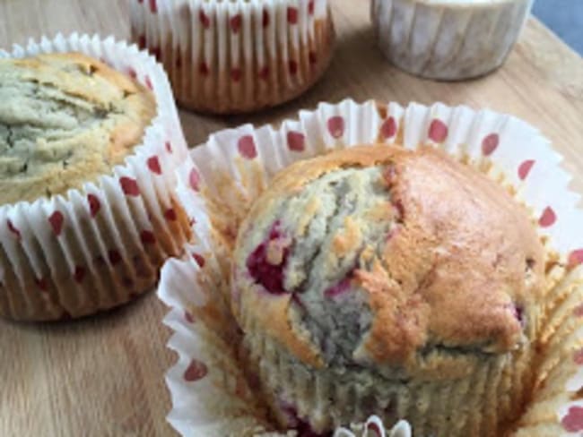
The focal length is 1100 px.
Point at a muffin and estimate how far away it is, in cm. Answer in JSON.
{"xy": [390, 294], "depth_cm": 23.9}
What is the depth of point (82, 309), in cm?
30.3
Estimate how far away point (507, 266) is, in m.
0.247
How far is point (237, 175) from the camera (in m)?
0.299
